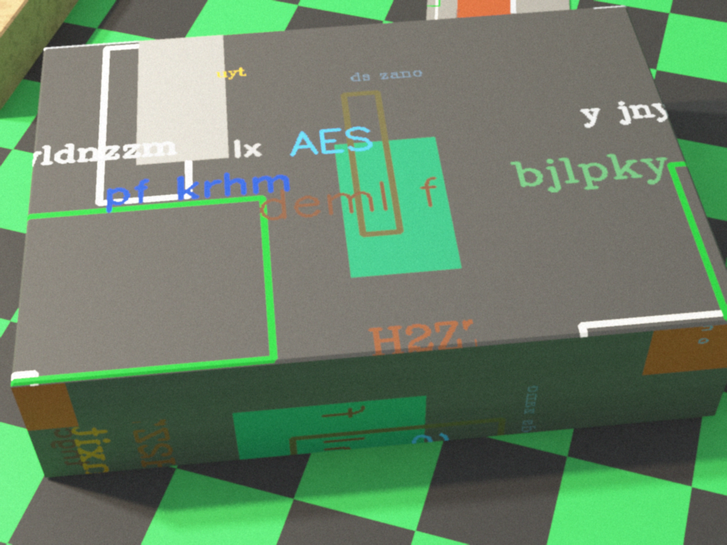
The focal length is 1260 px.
### Please tell me the depth of pixel column 42, row 160 as seen from the camera. Use meters. Format: JSON
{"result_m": 0.366}

### I need to know if the box at column 359, row 243 is closer than 0.6 meters to the camera. Format: JSON
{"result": true}

### Please verify whether the lens is less than 0.1 meters from pixel column 431, row 432. Format: JSON
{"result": false}

### Is pixel column 297, row 286 in excess of 0.2 meters from the lens? Format: JSON
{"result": true}

### Not the pixel distance, the real one: how far is pixel column 42, row 160 from pixel column 510, row 320 in meters? Format: JSON
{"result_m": 0.145}

### Which sits further from the lens, pixel column 510, row 320 or pixel column 622, row 98? Format: JSON
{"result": "pixel column 622, row 98"}

